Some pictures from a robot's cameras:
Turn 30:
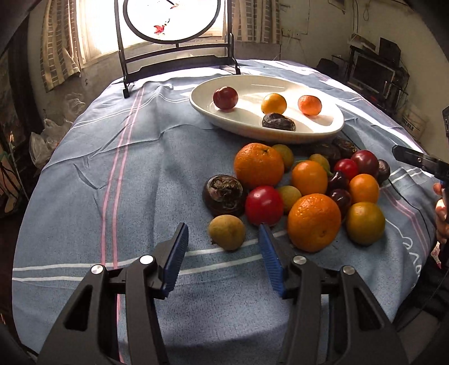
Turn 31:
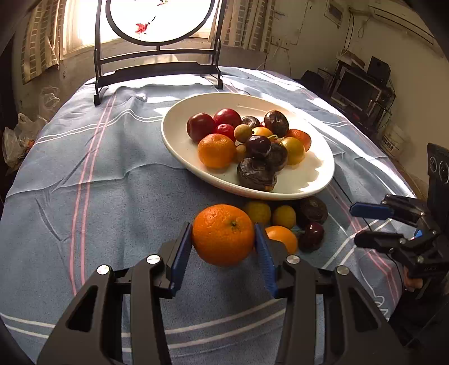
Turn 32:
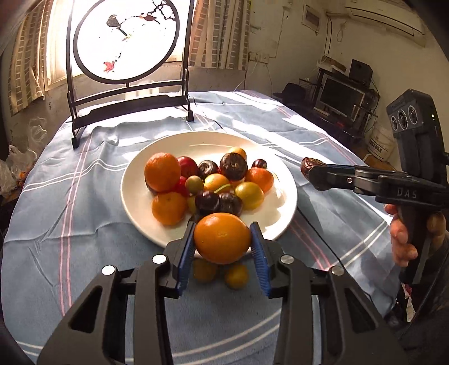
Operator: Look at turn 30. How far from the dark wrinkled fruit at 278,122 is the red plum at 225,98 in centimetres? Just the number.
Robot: 9.8
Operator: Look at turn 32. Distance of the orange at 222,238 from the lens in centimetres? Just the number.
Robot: 10.1
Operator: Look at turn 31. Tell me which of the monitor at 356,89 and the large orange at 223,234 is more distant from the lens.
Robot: monitor
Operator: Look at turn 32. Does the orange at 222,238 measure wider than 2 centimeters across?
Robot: Yes
